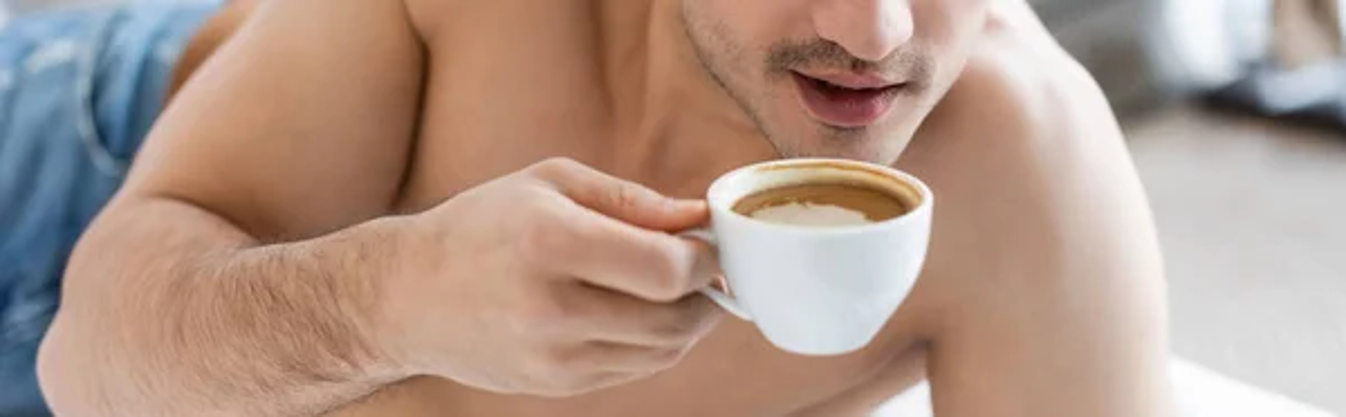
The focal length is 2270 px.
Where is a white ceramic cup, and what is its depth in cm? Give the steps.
Pixel: (817, 258)
Endpoints: (683, 234), (925, 256)
Size in the image = sqrt((925 - 683)^2 + (256 - 234)^2) = 243 px
Actual size: about 9.7 cm
Depth = focal length * actual size / size in the image = 2270 * 9.7 / 243 = 90.6 cm
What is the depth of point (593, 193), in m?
0.961
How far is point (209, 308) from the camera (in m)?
1.135
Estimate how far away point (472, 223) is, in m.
0.969
